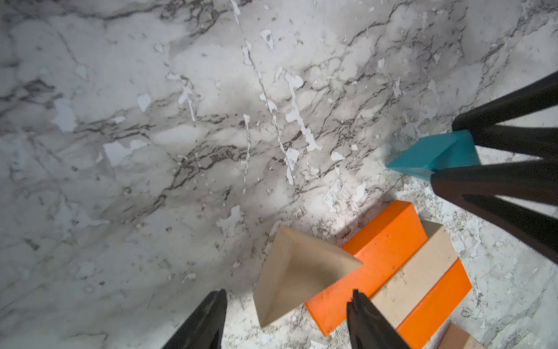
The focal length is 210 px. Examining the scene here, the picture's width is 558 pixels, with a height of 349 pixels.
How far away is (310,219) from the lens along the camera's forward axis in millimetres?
126

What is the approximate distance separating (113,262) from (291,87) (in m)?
0.123

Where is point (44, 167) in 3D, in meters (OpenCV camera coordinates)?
(-0.100, -0.003, 0.091)

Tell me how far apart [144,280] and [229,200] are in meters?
0.054

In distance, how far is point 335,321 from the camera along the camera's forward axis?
0.116 m

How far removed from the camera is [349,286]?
118mm

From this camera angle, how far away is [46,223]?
9.2 cm

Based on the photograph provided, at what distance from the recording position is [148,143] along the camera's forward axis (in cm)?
10.2

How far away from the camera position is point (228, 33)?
0.363 feet

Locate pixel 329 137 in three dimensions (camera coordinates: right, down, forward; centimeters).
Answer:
(3.1, -2.1, 12.8)

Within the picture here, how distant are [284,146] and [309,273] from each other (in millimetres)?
64

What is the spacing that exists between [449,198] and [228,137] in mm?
115

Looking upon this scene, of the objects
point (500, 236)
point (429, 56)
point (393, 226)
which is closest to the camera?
point (393, 226)

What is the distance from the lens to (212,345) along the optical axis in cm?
8.1

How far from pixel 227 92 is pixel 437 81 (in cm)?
15.0

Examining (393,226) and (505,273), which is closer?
(393,226)

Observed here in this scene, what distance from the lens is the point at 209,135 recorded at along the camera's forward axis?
0.109m

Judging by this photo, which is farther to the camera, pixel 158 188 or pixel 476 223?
pixel 476 223

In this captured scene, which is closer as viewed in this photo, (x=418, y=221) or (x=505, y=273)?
(x=418, y=221)

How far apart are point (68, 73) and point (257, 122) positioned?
0.083 m

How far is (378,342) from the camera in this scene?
0.201 ft

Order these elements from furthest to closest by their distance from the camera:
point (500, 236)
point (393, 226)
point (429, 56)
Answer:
1. point (500, 236)
2. point (429, 56)
3. point (393, 226)

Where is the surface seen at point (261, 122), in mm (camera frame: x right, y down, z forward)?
(-10, -27, 116)
